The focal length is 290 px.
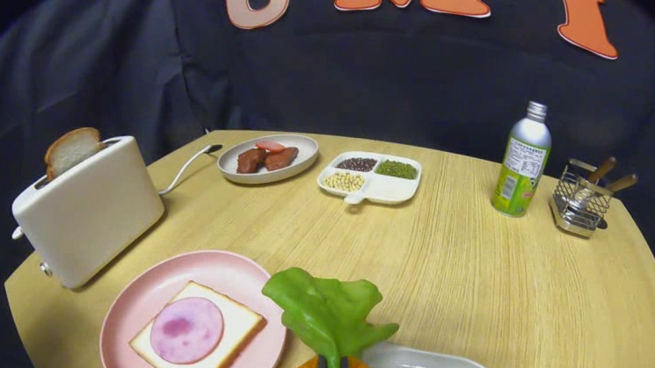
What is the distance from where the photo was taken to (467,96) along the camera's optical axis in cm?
57.4

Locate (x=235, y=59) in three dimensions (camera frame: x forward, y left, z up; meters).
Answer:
(0.903, 0.320, 0.528)

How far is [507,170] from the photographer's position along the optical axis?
1.121ft

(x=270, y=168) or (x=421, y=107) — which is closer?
(x=270, y=168)

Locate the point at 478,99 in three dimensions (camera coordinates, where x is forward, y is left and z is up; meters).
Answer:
(0.562, -0.329, 0.236)

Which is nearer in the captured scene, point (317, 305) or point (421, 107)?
point (317, 305)

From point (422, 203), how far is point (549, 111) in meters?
0.419

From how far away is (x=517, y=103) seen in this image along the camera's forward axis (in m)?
0.512

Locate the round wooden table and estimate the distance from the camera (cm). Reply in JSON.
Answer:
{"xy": [512, 294], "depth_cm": 23.3}

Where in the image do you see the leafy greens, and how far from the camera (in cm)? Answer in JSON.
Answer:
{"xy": [327, 312], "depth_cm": 14.4}

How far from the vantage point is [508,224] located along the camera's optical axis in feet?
1.120

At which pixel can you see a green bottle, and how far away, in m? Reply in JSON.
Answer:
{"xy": [521, 161], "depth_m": 0.317}

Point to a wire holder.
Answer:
[582, 198]

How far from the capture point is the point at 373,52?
0.641 meters

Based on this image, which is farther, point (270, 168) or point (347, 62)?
point (347, 62)

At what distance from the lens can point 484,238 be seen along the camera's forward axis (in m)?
0.321

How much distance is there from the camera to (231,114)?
1083 millimetres

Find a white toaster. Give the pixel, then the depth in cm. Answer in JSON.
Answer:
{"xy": [90, 211], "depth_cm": 28.8}

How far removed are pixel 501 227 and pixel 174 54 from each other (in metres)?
1.285

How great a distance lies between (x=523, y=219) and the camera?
34.8 centimetres

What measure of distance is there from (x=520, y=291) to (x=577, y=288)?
3.47 inches

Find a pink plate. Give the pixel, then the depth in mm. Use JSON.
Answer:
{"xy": [143, 302], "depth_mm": 248}

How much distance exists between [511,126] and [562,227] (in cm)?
32.3
